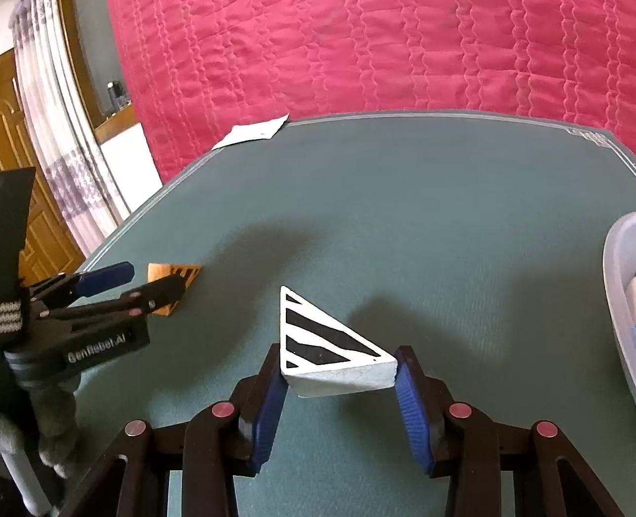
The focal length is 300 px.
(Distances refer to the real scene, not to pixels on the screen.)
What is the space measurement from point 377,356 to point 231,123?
718 millimetres

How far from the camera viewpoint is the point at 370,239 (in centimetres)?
23.0

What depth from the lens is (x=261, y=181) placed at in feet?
1.22

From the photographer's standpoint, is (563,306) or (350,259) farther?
(350,259)

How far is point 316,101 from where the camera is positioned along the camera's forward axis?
1.862ft

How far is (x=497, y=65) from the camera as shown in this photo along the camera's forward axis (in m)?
0.39

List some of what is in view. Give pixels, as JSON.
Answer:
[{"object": "clear plastic tub", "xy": [633, 362]}]

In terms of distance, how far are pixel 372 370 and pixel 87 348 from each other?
132mm

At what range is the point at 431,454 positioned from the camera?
58 millimetres

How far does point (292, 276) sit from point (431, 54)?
488 millimetres

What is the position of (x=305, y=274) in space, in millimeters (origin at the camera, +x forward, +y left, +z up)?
(216, 9, -11)

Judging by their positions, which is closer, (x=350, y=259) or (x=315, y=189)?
(x=350, y=259)

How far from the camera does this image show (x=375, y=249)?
0.22 metres

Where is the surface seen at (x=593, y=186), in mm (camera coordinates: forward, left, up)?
(214, -287, 81)

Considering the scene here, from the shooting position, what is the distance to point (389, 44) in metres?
0.44

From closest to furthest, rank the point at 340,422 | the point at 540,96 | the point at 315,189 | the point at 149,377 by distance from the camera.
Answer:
the point at 340,422 < the point at 149,377 < the point at 315,189 < the point at 540,96

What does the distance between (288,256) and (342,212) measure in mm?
67

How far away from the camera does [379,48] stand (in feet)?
1.50
